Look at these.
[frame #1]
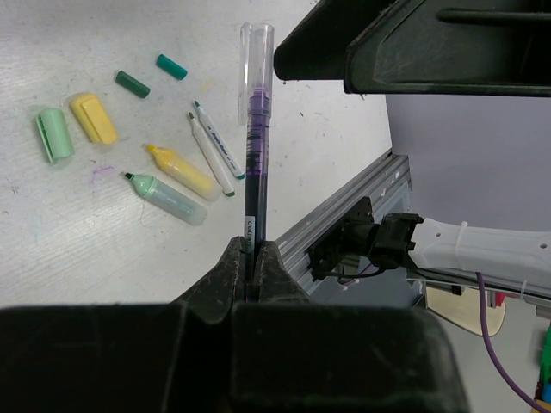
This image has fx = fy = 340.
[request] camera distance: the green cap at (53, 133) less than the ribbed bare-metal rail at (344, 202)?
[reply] Yes
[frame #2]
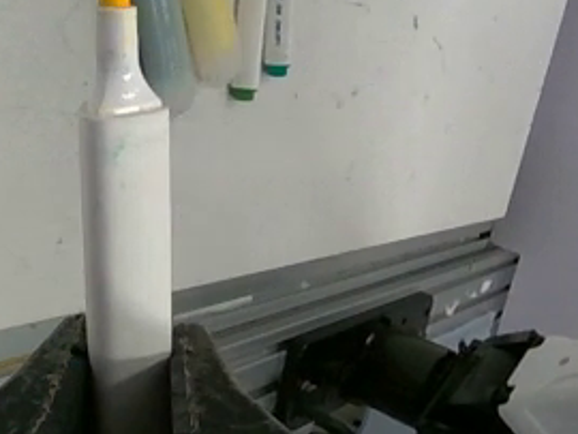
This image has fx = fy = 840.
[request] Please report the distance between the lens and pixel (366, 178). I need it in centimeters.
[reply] 56.5 cm
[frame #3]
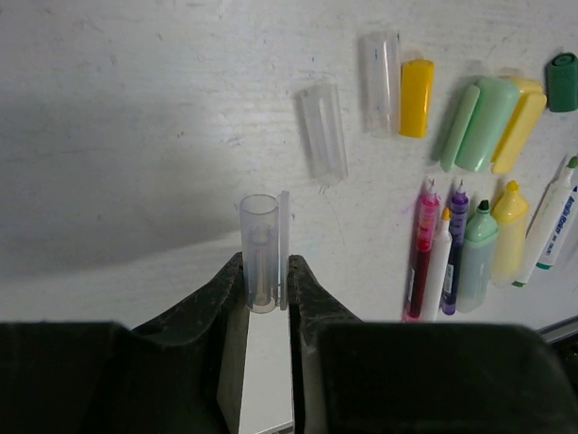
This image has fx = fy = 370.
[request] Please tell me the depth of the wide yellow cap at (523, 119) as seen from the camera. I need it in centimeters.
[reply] 17.5 cm
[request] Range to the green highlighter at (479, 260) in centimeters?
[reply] 24.0 cm
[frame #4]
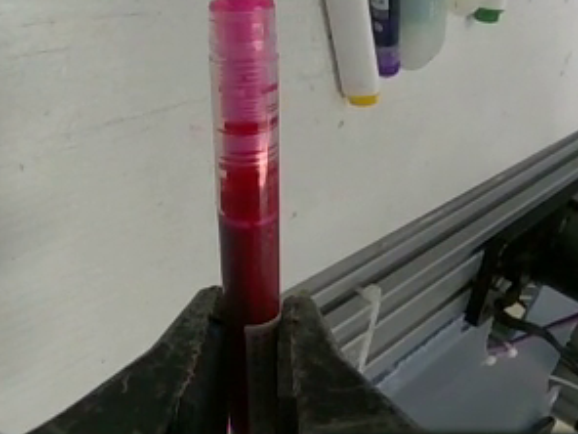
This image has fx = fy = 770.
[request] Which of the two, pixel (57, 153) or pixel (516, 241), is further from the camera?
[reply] Pixel (516, 241)
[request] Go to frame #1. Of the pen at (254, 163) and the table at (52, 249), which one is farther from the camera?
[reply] The table
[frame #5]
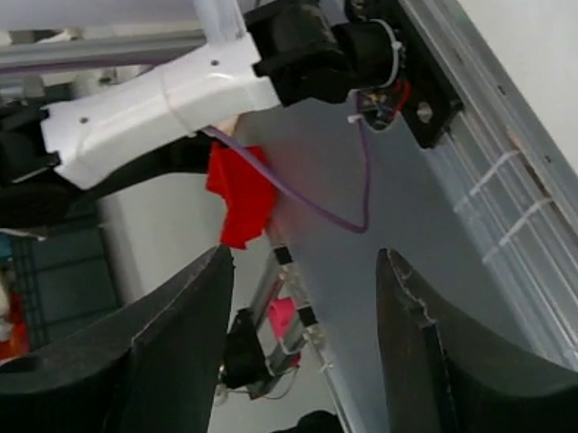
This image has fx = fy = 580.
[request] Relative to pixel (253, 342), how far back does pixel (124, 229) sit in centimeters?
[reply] 144.4 cm
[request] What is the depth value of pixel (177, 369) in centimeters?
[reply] 9.6 cm
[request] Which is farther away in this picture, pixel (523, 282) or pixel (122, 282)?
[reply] Pixel (122, 282)
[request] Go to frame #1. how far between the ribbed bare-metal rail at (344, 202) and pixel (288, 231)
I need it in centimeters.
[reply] 15.8 cm
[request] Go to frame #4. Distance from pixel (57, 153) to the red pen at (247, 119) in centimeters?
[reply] 9.0 cm
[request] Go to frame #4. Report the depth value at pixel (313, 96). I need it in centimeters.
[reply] 26.1 cm
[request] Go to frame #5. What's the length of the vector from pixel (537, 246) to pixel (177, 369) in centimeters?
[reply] 40.8 cm
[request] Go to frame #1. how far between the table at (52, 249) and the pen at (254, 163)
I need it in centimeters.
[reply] 24.7 cm
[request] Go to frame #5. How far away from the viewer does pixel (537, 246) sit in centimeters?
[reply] 44.3 cm
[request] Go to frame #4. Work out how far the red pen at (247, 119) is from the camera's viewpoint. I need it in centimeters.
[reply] 11.3 cm
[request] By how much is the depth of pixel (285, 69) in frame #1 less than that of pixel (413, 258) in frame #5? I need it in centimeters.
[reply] 46.3 cm
